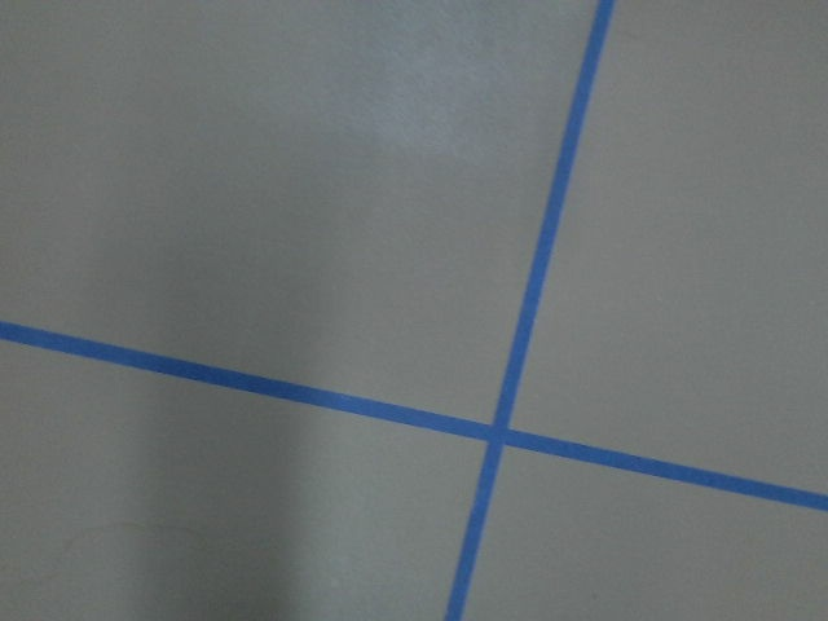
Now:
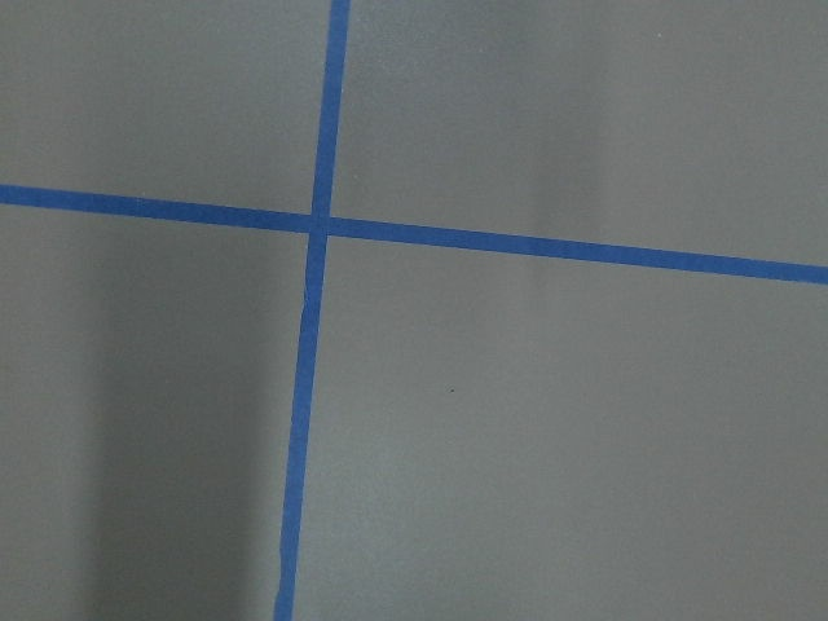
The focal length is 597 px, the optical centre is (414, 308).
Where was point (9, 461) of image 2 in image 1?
out of view
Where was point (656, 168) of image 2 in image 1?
[786, 409]
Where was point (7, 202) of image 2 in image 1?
[210, 381]
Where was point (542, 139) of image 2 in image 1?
[691, 372]
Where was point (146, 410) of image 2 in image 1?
[308, 586]
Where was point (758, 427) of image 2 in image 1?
out of view
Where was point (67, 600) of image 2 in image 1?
out of view
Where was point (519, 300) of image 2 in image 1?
[655, 516]
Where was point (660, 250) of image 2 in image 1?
[782, 482]
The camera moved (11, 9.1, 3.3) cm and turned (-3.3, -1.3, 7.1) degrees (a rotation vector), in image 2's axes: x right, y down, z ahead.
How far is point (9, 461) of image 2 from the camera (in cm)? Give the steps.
Same point in image 1: out of view, so can't triangulate
Depth by eye: about 31.8 cm
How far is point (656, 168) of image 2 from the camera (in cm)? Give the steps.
Same point in image 1: (786, 409)
Lens distortion: small
Corrected for the turn = (786, 409) rotated by (3.3, 1.3, -7.1) degrees = (810, 327)
Disparity in y = 327 - 168 = 159 px
Pixels from centre = 327 - 308 = 19 px
Depth = (focal length * move down - pixels from centre * move ahead) / disparity = (597 * 9.1 - 19 * 3.3) / 159 = (5432.7 - 62.7) / 159 = 5370 / 159 = 33.8 cm
